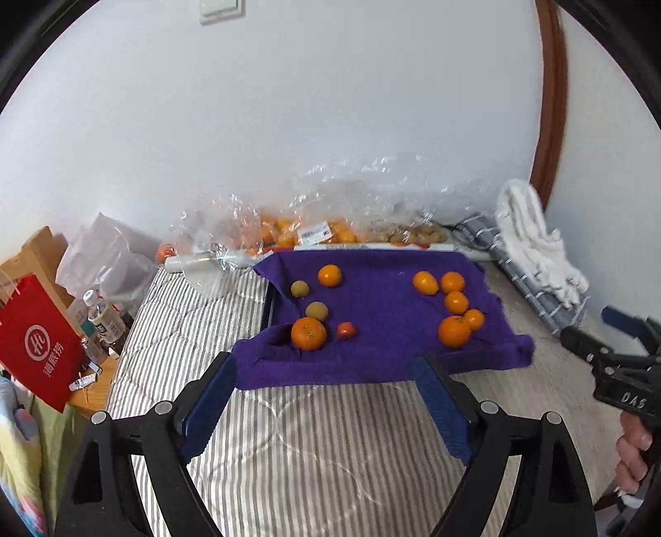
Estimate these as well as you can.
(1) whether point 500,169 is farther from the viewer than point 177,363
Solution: Yes.
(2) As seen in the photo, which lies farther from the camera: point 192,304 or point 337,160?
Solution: Point 337,160.
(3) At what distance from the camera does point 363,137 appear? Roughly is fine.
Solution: 0.44 m.
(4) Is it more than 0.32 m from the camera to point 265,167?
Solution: Yes.
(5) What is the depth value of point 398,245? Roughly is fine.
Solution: 0.43 m.
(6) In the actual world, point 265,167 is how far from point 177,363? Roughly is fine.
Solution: 0.39 m.
